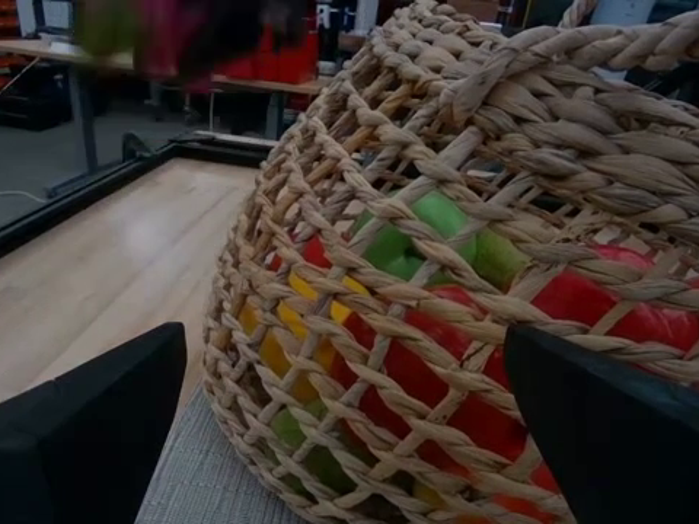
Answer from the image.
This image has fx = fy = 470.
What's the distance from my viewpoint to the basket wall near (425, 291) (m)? Maybe 0.136 m.
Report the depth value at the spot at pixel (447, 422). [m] It's 0.144 m away.
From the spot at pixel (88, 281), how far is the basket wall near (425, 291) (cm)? It comes to 35.5 cm.
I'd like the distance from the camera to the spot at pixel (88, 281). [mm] That's 390 mm.
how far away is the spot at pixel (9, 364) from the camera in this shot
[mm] Estimated at 292 mm.
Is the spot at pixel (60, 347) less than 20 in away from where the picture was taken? Yep
